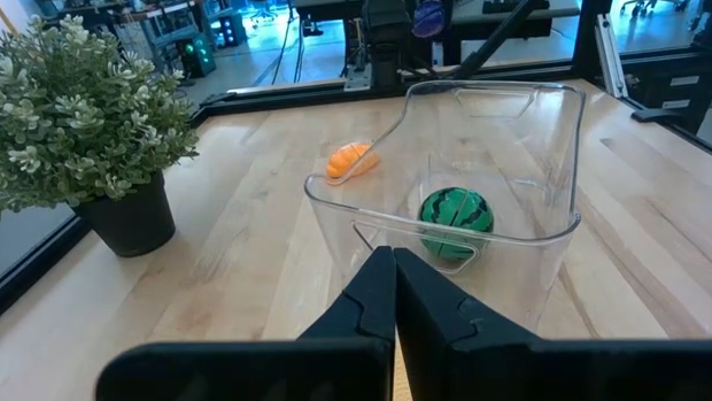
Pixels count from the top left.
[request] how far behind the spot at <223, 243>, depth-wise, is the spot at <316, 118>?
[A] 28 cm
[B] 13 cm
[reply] [A]
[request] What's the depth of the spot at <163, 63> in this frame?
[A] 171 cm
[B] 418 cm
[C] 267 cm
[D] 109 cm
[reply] [B]
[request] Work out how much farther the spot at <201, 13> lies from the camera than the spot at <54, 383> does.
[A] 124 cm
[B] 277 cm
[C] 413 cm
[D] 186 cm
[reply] [C]
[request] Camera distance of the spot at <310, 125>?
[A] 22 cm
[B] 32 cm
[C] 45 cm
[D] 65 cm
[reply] [D]
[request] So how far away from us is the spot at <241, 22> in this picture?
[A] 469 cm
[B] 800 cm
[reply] [A]
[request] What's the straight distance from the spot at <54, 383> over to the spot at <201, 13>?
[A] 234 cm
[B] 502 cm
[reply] [B]
